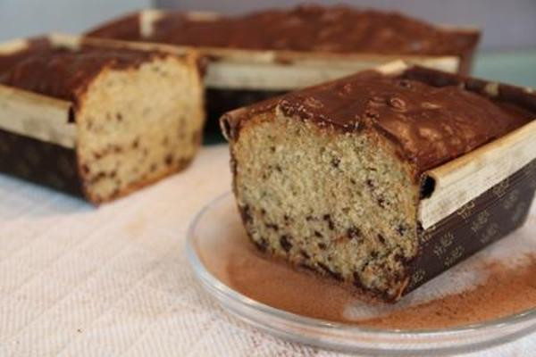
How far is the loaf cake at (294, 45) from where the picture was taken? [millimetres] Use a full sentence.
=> Seen from the camera, the loaf cake at (294, 45) lies at a depth of 525 mm.
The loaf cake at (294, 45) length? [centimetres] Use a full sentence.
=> Physically, the loaf cake at (294, 45) is about 19.0 cm in length.
